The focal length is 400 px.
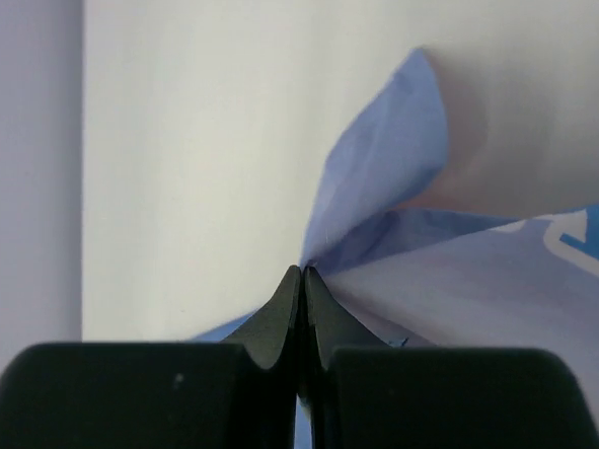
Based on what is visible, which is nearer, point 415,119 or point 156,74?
point 415,119

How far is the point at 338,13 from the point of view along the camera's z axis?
247 mm

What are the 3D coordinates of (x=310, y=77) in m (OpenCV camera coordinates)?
(0.007, -0.097, 0.264)

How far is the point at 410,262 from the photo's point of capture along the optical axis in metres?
0.196

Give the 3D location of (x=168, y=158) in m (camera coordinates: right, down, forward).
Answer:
(-0.123, -0.062, 0.379)

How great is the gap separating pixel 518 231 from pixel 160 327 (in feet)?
1.178

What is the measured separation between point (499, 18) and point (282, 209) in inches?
6.82

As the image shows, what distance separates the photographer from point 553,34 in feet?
0.575

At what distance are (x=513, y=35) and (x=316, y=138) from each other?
0.407ft

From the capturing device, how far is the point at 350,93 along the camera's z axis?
0.245 metres

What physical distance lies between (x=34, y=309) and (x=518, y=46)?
623 mm

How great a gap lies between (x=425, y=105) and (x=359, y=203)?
0.064 metres

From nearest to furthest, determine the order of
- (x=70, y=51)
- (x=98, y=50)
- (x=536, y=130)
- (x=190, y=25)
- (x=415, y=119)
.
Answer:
(x=536, y=130)
(x=415, y=119)
(x=190, y=25)
(x=98, y=50)
(x=70, y=51)

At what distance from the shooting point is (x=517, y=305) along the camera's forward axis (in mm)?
170

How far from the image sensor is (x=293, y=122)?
27.7 centimetres

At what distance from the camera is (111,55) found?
1.407 feet

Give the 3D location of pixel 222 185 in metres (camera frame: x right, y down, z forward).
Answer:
(-0.064, -0.032, 0.332)

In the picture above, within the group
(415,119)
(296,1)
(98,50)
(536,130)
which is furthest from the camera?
(98,50)

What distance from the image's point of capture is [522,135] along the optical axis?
0.611 feet

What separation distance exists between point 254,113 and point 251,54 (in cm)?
4.3

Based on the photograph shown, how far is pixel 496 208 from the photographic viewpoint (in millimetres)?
194

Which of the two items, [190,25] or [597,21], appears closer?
[597,21]

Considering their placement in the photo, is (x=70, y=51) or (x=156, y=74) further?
(x=70, y=51)
